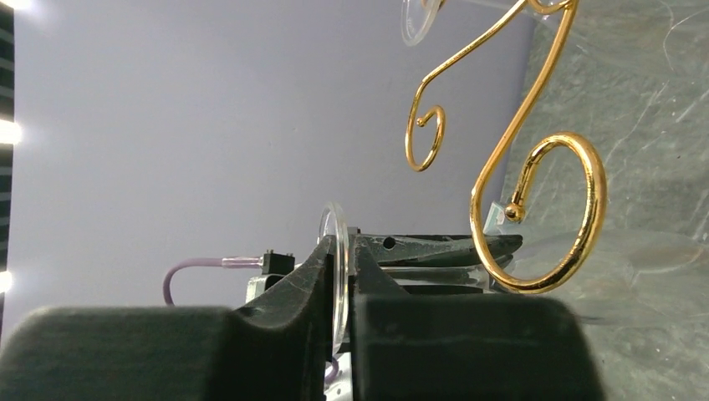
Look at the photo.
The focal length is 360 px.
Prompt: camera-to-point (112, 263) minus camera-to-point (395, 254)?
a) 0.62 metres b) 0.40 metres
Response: b

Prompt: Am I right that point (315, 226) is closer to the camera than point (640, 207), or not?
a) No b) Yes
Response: a

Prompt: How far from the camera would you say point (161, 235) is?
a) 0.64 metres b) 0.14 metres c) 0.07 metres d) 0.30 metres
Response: a

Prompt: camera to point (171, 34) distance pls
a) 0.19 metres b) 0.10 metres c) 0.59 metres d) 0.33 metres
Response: c

